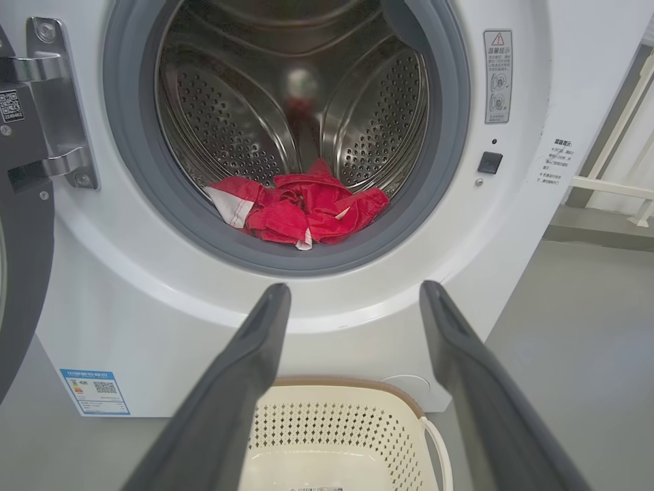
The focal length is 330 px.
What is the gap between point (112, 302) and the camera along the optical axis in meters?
0.393

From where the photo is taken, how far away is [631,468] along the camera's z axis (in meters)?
0.526

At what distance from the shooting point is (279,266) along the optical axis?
406mm

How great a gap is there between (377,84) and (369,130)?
0.282 ft

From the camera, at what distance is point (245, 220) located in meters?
0.435

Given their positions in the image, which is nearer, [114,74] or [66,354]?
[114,74]

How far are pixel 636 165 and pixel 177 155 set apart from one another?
1763 millimetres

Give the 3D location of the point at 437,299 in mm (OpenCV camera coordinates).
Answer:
(31, 15, 91)

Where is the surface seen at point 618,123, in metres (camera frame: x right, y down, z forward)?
(1.132, -0.478, 1.181)

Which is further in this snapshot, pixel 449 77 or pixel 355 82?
pixel 355 82

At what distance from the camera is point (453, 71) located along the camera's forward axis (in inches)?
11.78

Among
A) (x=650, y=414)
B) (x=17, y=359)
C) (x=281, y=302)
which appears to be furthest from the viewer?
(x=650, y=414)

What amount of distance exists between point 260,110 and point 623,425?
984 millimetres

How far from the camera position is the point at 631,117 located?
1.185m

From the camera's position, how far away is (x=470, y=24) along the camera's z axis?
0.930 ft

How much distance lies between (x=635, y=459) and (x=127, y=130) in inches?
37.59

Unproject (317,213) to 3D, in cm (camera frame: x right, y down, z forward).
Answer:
(-1.2, -4.1, 44.9)

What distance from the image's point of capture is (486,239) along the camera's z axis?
14.90 inches

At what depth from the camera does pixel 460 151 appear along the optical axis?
0.338 m

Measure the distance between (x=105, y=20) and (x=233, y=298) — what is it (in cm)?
29.4

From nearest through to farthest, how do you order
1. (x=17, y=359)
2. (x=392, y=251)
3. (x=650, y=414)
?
(x=17, y=359) < (x=392, y=251) < (x=650, y=414)

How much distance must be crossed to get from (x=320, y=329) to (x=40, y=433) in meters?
0.479
